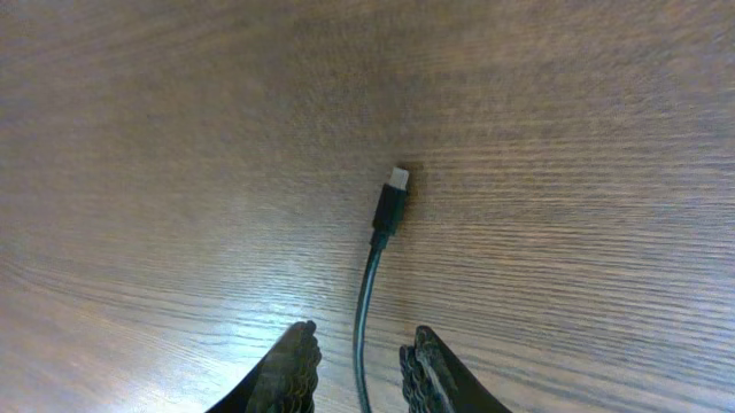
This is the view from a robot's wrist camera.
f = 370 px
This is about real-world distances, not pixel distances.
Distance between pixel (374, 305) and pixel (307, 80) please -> Best guess: 10.5 centimetres.
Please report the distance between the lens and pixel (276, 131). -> That's 17.8 centimetres.
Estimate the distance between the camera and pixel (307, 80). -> Roughly 16.4 centimetres from the viewpoint.
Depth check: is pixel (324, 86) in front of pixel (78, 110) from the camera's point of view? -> yes
